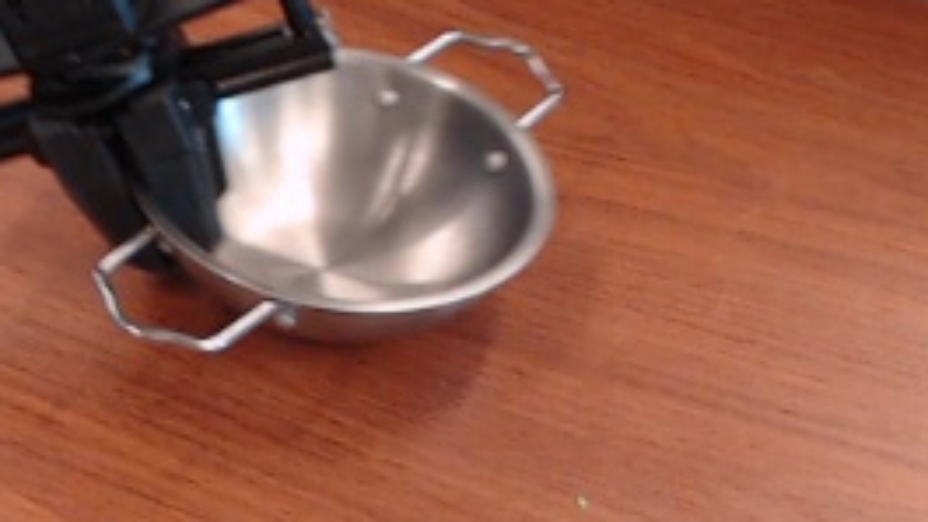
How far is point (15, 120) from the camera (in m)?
0.485
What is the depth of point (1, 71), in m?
0.468
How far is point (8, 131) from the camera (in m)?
0.487
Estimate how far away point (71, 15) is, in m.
0.455
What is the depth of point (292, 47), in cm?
46.7
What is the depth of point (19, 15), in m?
0.456
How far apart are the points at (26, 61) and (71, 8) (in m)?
0.018
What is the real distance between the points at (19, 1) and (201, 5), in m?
0.039
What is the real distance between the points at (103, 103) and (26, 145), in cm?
2.2
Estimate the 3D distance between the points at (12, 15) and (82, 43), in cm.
1.6
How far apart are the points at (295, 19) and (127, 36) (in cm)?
3.7
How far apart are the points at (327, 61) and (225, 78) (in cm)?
2.3
